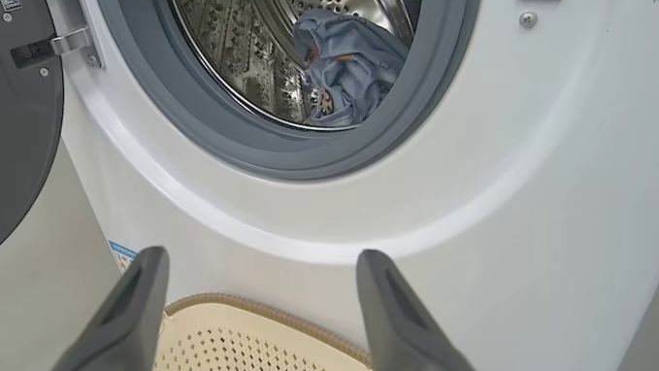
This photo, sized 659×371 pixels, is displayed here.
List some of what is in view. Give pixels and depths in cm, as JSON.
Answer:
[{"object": "clothes", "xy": [350, 69], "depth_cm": 45.7}, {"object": "washing machine", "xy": [558, 156], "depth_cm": 28.3}]

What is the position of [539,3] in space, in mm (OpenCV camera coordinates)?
(107, -94, 262)

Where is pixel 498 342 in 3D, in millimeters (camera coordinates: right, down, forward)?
(122, 116, 371)

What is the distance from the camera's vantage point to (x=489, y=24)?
27.9cm

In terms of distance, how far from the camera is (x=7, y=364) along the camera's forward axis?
1.892 feet

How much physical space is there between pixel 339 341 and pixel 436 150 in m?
0.21

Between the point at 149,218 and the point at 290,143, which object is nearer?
the point at 290,143

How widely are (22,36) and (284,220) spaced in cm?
28.8

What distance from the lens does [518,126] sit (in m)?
0.30

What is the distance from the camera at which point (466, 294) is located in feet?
1.19

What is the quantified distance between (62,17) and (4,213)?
20.4cm

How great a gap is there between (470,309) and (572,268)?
0.08 m

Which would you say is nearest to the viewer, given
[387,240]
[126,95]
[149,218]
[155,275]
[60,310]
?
[155,275]

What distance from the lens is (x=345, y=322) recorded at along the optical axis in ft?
1.45

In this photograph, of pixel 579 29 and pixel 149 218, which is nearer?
pixel 579 29

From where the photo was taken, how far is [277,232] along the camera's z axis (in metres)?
0.45

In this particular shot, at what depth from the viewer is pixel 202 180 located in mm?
465

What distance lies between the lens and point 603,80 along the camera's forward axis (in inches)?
9.98
